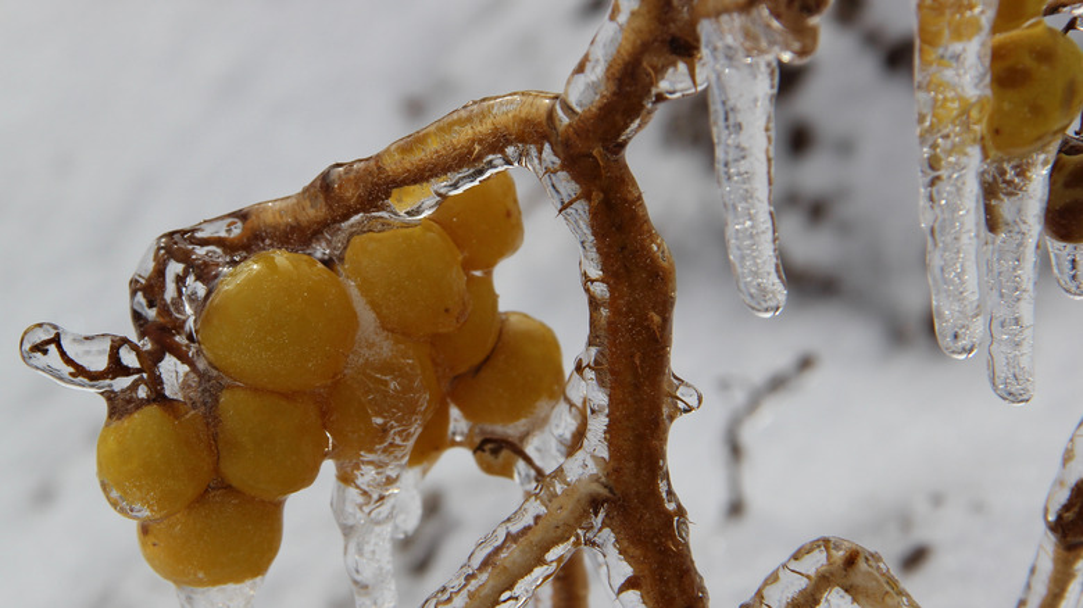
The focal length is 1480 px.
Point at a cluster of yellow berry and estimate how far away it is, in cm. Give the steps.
Position in the image: (331, 381)
Edges: (127, 514), (518, 243)
Apparent size = √((518 − 127)² + (514 − 243)²) = 476 px
Actual size ≈ 4.4 cm
Distance = focal length × actual size ÷ apparent size = 1480 × 4.4 ÷ 476 = 13.7 cm
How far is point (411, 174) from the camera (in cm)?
13.3
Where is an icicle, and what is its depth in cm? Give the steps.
Position in the image: (744, 156)
Edges: (728, 14), (761, 314)
Apparent size = √((761 − 728)² + (314 − 14)²) = 302 px
Actual size ≈ 2.3 cm
Distance = focal length × actual size ÷ apparent size = 1480 × 2.3 ÷ 302 = 11.3 cm
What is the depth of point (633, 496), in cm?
13.7
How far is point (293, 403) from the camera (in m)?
0.135
